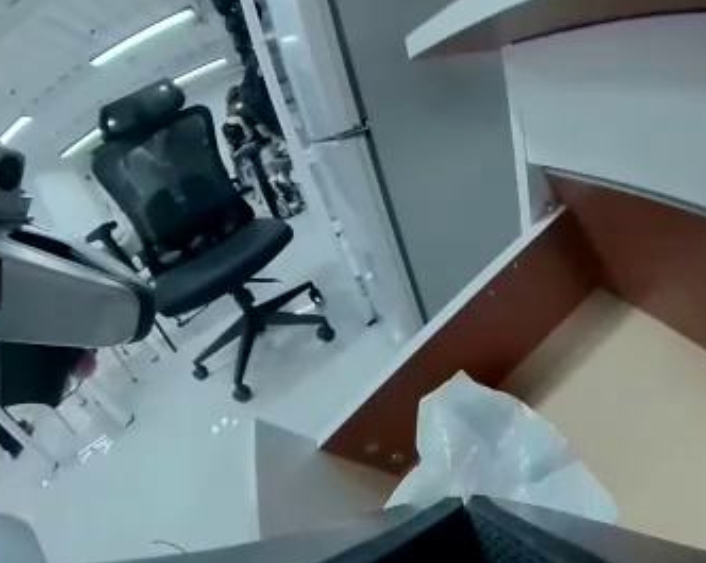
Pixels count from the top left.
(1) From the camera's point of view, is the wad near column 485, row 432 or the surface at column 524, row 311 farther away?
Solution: surface at column 524, row 311
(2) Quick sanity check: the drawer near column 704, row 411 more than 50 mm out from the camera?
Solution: Yes.
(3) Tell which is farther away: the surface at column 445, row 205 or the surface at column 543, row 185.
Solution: surface at column 445, row 205
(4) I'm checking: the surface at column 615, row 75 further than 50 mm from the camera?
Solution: Yes.
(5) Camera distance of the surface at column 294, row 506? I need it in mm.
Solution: 189
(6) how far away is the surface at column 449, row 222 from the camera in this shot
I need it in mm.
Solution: 621
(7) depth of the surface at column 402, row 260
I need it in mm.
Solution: 639
